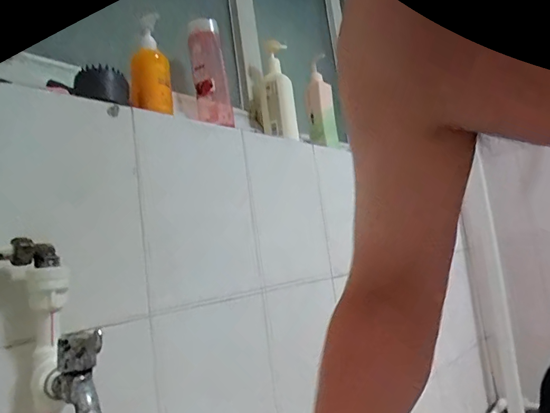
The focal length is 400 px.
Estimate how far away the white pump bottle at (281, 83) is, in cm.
87.8
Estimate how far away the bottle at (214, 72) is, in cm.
74.1
